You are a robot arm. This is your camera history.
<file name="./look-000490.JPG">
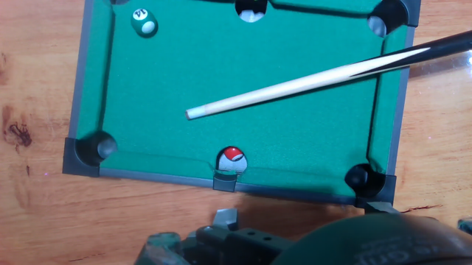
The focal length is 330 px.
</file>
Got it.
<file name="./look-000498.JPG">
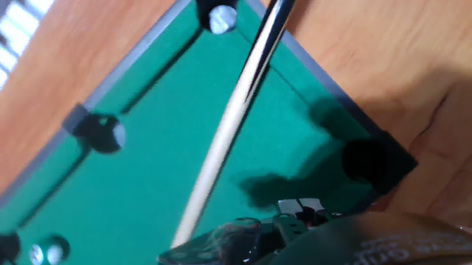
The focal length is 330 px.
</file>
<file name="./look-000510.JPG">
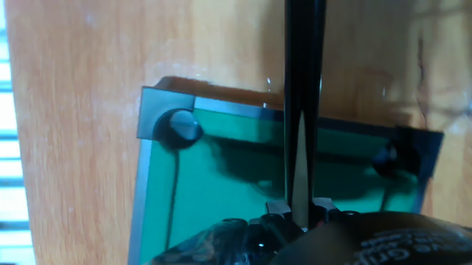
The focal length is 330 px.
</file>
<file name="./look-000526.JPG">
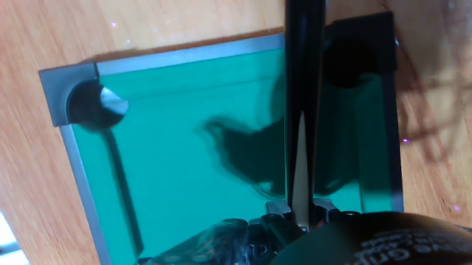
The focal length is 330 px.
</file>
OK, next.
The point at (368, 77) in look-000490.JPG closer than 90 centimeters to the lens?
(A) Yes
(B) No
A
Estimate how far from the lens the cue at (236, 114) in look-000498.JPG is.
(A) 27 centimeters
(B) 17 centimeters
A
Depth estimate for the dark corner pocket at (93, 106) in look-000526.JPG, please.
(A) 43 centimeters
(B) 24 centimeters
B
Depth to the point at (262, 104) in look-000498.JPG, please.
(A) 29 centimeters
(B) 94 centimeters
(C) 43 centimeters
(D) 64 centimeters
A
